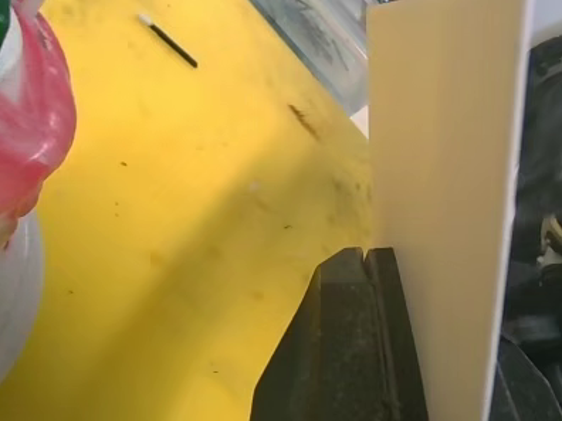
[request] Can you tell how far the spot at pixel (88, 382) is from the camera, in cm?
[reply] Close to 16.1 centimeters.
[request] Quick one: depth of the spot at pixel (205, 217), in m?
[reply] The camera is 0.240 meters from the spot at pixel (205, 217).
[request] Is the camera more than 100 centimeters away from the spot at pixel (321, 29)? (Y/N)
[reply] N
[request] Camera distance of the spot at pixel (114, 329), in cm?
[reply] Somewhere near 17.7 centimeters.
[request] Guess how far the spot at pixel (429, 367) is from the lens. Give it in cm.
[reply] 6.0 centimeters from the camera.
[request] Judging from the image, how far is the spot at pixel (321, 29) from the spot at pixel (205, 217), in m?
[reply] That's roughly 0.272 meters.
